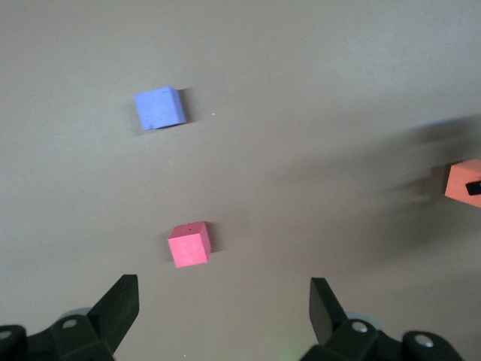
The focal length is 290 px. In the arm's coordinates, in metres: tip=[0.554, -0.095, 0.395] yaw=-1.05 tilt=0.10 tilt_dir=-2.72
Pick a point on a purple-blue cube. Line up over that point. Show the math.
Purple-blue cube: at (159, 107)
Going straight down, the gripper lands at: (239, 178)
Error right in the image: about -0.124 m
Error up in the image: about 0.129 m
Image right, in the arm's axes = (cos(yaw), sin(yaw)) = (cos(-1.05), sin(-1.05)) = (0.498, -0.867)
Image up, in the arm's axes = (-sin(yaw), cos(yaw)) = (0.867, 0.498)
Move = error right * image right + error up * image up = -0.124 * (0.498, -0.867) + 0.129 * (0.867, 0.498) = (0.050, 0.172) m
Goal = tip + move = (0.554, -0.095) + (0.050, 0.172) = (0.604, 0.077) m
Length of the move = sqrt(0.050^2 + 0.172^2) = 0.179 m
Lined up already (within 0.02 m)? 0.179 >= 0.02, so no
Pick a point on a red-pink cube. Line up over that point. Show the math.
Red-pink cube: at (188, 244)
Going straight down, the gripper lands at: (239, 178)
Error right in the image: about -0.093 m
Error up in the image: about -0.110 m
Image right, in the arm's axes = (cos(yaw), sin(yaw)) = (cos(-1.05), sin(-1.05)) = (0.498, -0.867)
Image up, in the arm's axes = (-sin(yaw), cos(yaw)) = (0.867, 0.498)
Move = error right * image right + error up * image up = -0.093 * (0.498, -0.867) + (-0.110) * (0.867, 0.498) = (-0.142, 0.026) m
Goal = tip + move = (0.554, -0.095) + (-0.142, 0.026) = (0.412, -0.069) m
Length of the move = sqrt((-0.142)^2 + 0.026^2) = 0.144 m
Lined up already (within 0.02 m)? 0.144 >= 0.02, so no
